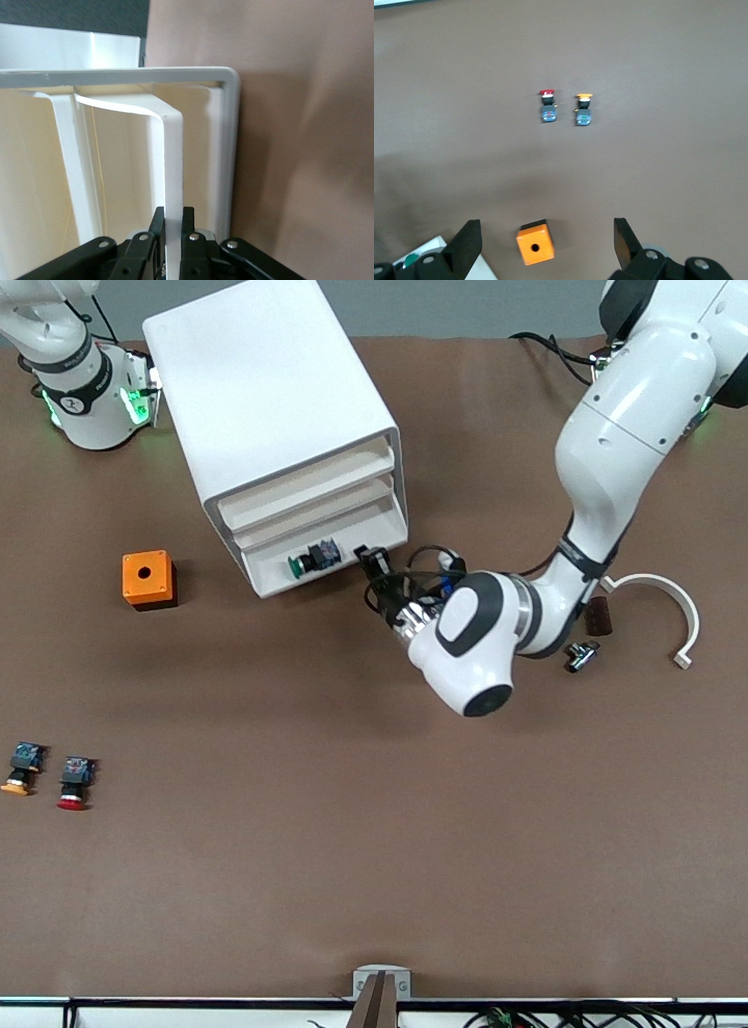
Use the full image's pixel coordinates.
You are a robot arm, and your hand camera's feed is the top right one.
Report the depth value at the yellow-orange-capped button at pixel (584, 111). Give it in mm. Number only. 560
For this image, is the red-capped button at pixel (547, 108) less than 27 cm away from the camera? no
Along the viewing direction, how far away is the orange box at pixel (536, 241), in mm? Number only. 553
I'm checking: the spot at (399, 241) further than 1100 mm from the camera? no
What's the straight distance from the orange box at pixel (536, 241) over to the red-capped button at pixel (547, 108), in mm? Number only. 329
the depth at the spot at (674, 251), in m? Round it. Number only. 0.62
